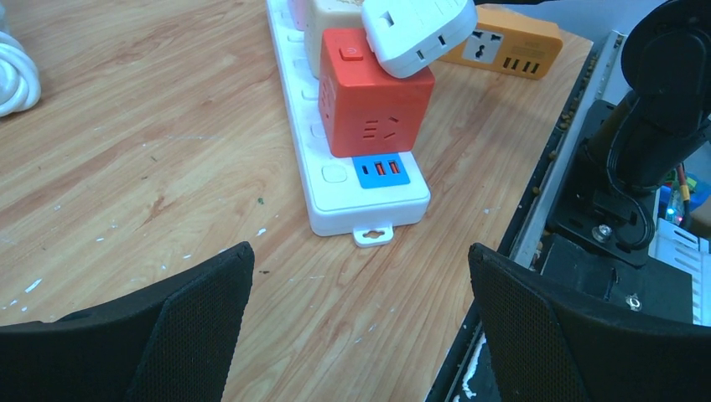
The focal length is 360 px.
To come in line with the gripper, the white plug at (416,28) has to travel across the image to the left.
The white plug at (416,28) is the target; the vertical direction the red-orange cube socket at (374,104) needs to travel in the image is up.
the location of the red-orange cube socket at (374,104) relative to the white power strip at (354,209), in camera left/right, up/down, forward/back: 1 centimeter to the right, 6 centimeters up and 1 centimeter back
